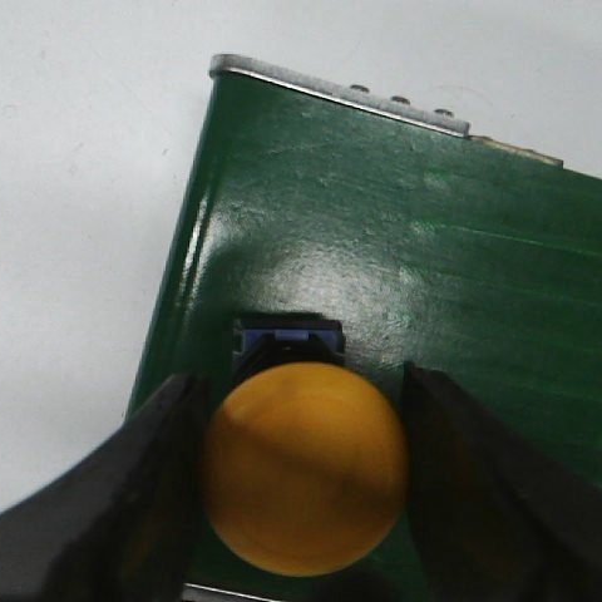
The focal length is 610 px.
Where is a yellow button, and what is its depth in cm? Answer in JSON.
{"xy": [306, 463], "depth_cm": 11.1}
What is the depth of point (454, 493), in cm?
9.7
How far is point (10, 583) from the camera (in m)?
0.057
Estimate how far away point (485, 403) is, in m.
0.192
